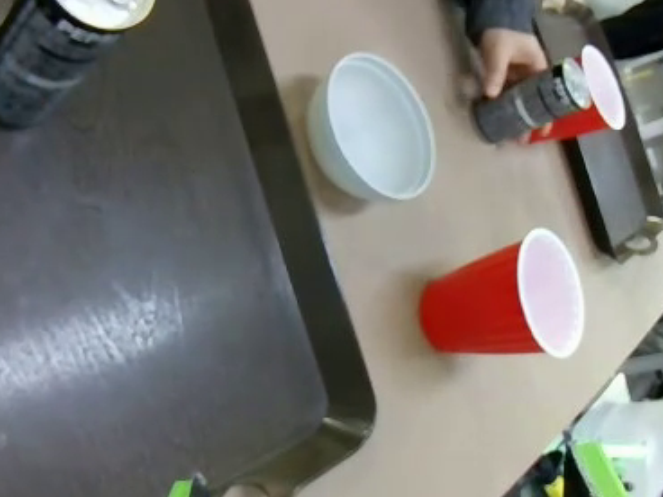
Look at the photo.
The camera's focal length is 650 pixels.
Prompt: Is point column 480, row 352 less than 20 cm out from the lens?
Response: No

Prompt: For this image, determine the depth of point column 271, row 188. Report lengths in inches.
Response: ~17.2 in

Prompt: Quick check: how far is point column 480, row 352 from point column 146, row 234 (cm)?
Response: ~28.1 cm

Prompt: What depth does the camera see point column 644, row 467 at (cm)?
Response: ~94.8 cm

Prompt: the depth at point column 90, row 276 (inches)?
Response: ~13.5 in

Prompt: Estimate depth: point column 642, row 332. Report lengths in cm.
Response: ~88.6 cm

